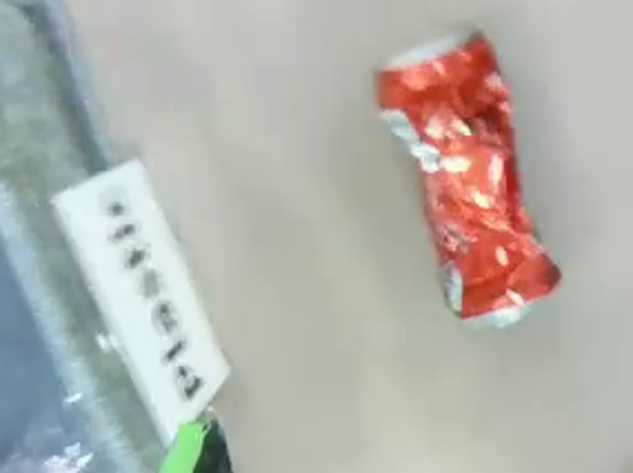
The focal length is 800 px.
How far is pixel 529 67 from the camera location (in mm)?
363

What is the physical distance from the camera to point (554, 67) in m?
0.363

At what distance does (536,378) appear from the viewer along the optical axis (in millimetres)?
396

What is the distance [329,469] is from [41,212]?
0.672 ft

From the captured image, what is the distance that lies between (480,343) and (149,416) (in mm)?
169

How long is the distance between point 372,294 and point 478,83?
0.117 m

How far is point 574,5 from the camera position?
1.172ft

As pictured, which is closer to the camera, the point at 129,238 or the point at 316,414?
the point at 129,238

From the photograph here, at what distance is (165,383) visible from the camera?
1.075 feet

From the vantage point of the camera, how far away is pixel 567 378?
397mm

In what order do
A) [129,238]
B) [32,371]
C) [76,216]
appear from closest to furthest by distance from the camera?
1. [76,216]
2. [129,238]
3. [32,371]

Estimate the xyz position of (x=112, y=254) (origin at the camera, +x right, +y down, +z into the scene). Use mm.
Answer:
(-82, 7, 319)

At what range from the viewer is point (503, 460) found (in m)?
0.405

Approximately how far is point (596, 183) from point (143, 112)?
21.7 centimetres

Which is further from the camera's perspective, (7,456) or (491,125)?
(7,456)

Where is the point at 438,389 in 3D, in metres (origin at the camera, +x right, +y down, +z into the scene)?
(0.060, 0.076, 0.395)

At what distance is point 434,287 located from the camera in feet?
1.261

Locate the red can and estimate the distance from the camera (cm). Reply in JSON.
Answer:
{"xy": [469, 176], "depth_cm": 33.3}
